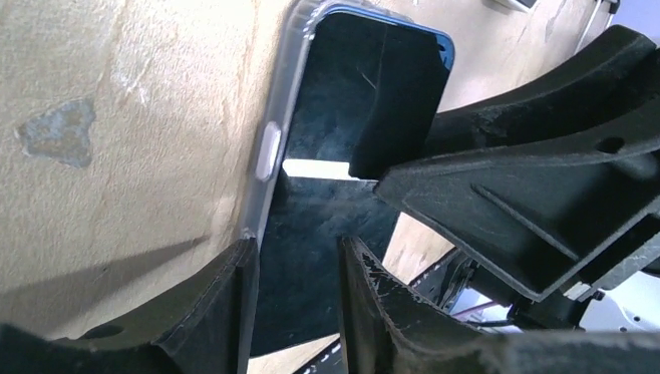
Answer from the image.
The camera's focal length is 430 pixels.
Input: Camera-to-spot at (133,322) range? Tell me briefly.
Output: Looks like 7.6cm.
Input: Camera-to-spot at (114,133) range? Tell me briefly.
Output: Looks like 10.4cm.
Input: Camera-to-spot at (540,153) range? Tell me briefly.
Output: Looks like 15.0cm.
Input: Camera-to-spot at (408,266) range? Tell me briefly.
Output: Looks like 38.4cm.
